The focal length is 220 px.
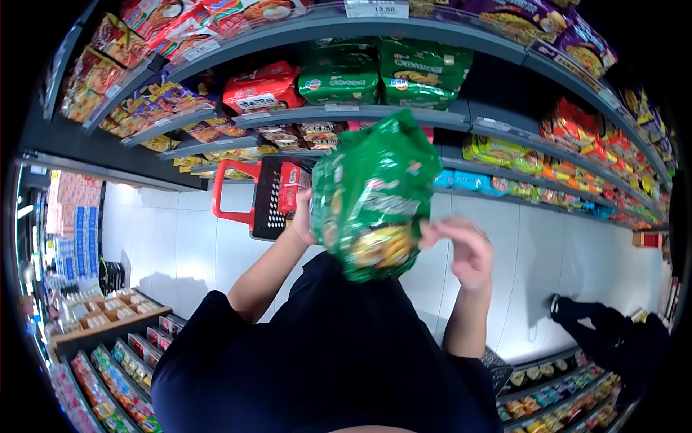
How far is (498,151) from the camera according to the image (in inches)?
27.71

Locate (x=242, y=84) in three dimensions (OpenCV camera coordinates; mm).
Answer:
(-326, -431, 522)

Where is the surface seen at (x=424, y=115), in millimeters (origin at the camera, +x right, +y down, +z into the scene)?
(219, -318, 557)

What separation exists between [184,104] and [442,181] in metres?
1.31

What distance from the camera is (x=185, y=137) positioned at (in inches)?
37.45

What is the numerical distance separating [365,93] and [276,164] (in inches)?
26.56

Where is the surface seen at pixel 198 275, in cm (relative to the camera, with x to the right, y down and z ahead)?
(-139.6, 47.1, 167.9)

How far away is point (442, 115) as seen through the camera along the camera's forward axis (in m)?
0.56

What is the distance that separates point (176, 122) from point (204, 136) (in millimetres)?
174

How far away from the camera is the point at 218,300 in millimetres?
292

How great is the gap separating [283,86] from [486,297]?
667 mm

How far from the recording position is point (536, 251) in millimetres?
1378

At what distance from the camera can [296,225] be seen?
0.41 meters

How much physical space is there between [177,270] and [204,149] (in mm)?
1535

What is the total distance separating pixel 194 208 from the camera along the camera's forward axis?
167.7cm

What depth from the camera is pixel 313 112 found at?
24.70 inches

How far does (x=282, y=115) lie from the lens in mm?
646
